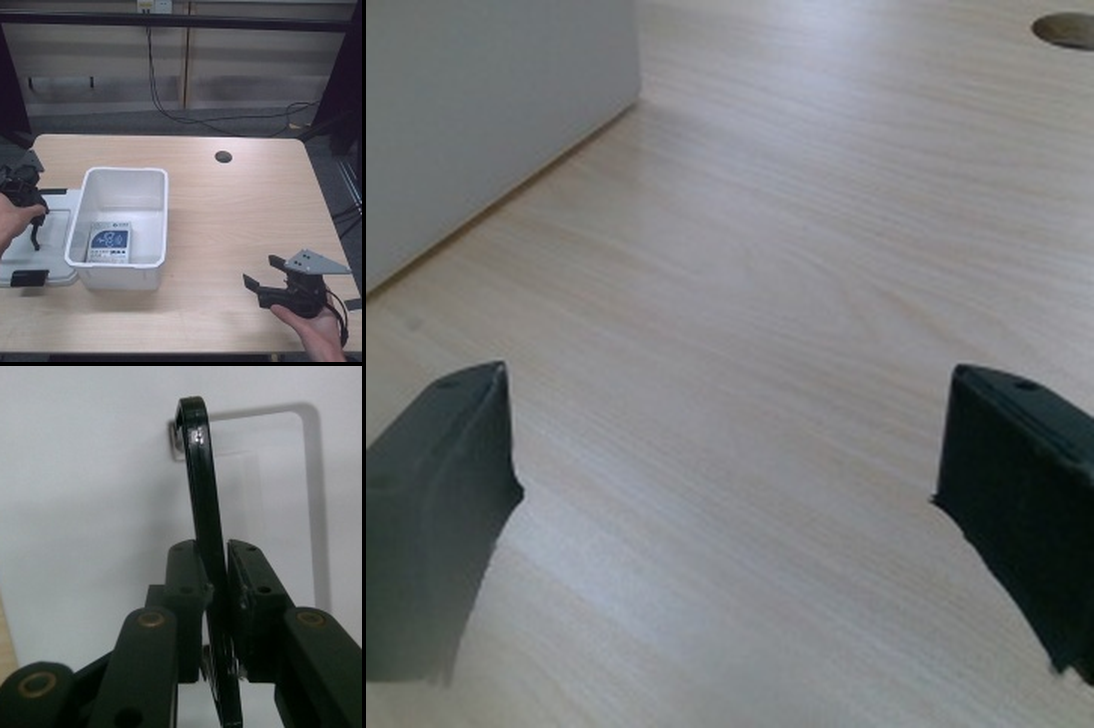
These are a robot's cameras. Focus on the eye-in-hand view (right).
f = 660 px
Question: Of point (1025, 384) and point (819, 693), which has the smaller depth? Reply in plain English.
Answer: Looking at point (1025, 384) and point (819, 693), what sits nearer the lens is point (1025, 384).

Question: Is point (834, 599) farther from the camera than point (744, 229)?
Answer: No.

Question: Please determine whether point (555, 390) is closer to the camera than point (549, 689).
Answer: No.

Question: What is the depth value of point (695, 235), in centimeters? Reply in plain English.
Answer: The picture puts point (695, 235) at a depth of 27.3 cm.

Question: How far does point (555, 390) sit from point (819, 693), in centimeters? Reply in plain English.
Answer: Point (819, 693) and point (555, 390) sit about 12.3 cm from each other.

